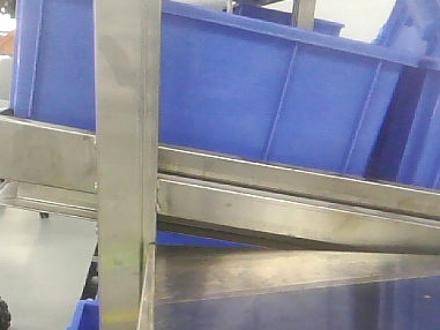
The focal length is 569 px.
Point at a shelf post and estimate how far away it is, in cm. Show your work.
Position in the image: (127, 164)
Endpoints: (97, 167), (156, 167)
Apparent size = 156 - 97 = 59 px
Physical size ≈ 6.1 cm
Depth = focal length × physical size / apparent size = 569 × 6.1 / 59 = 58.8 cm
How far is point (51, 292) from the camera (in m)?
2.211
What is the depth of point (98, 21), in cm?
54.3
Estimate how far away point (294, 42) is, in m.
0.643
